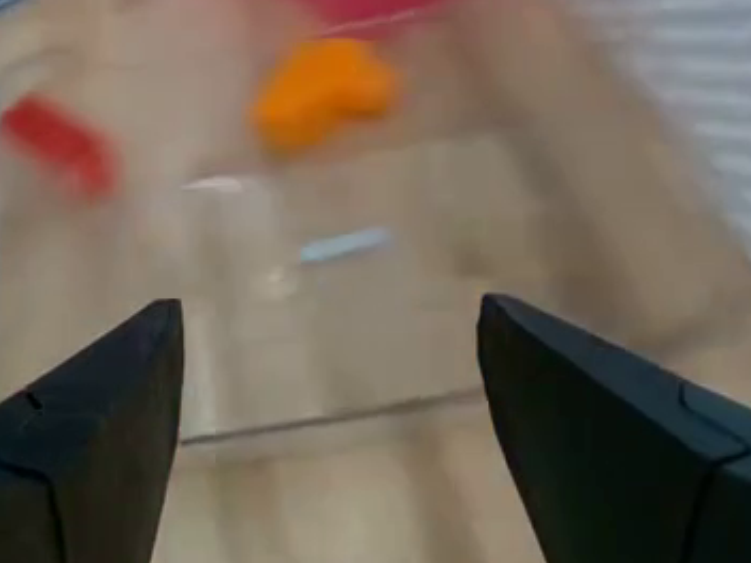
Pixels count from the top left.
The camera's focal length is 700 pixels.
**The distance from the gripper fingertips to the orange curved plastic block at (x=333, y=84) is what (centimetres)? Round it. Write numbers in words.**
twenty-seven centimetres

